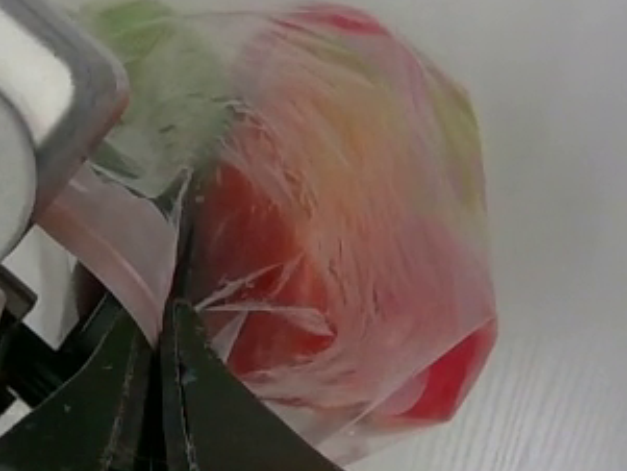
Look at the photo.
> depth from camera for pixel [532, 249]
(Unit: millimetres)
415 millimetres
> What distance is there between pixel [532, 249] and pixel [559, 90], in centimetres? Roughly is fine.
8 centimetres
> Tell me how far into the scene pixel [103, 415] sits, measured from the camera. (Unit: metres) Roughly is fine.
0.09 metres
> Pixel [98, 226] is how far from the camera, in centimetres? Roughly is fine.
13 centimetres
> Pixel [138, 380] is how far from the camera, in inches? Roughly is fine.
4 inches
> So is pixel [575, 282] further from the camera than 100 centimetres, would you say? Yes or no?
no
